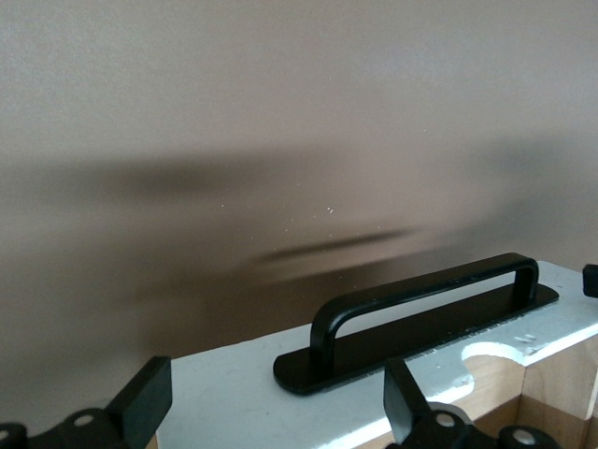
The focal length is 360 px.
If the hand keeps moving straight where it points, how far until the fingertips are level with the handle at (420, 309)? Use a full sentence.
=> Looking down the gripper's axis, the fingertips are behind the handle at (420, 309) by 6.8 centimetres.
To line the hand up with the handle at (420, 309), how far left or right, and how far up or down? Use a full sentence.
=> In the wrist camera view, aligning the jaws with the handle at (420, 309) takes a move of 8.6 centimetres to the right and 0.5 centimetres up.
